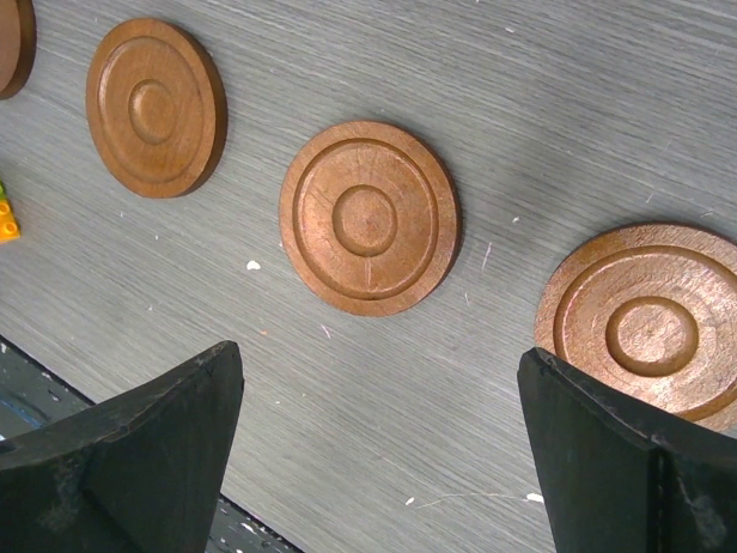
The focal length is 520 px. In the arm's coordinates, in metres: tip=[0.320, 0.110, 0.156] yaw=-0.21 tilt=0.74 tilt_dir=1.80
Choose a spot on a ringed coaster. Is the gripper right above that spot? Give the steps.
Ringed coaster: pixel (662, 314)
Going straight down, the gripper lands at: (481, 273)
Error right in the image ≈ 0.090 m
Error up in the image ≈ -0.013 m
Image right, in the arm's axes = (cos(yaw), sin(yaw)) = (cos(-0.21), sin(-0.21)) = (0.978, -0.208)
Image up, in the arm's axes = (-sin(yaw), cos(yaw)) = (0.208, 0.978)
Move = error right · image right + error up · image up = 0.090 · (0.978, -0.208) + (-0.013) · (0.208, 0.978) = (0.085, -0.031) m
Goal = tip + move = (0.320, 0.110) + (0.085, -0.031) = (0.405, 0.079) m
Length of the move = √(0.085² + (-0.031)²) = 0.090 m
Lined up (within 0.02 m)? 0.090 ≥ 0.02, so no
